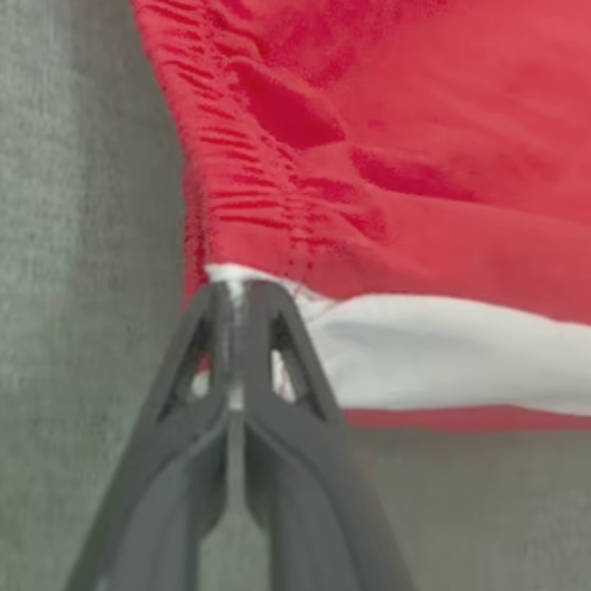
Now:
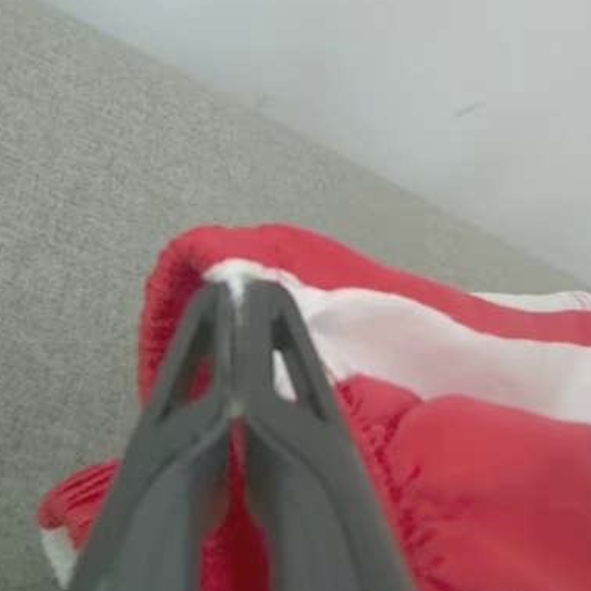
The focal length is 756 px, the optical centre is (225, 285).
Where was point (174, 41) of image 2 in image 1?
out of view
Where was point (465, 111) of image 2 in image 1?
out of view
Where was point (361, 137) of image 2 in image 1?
out of view
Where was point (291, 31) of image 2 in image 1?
out of view
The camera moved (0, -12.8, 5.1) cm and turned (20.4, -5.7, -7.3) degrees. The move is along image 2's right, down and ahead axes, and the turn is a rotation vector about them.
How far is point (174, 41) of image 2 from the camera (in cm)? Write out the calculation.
Same point in image 1: out of view, so can't triangulate
Depth by eye: about 46.7 cm
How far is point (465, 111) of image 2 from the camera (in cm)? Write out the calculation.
Same point in image 1: out of view, so can't triangulate
Depth by eye: about 50.1 cm
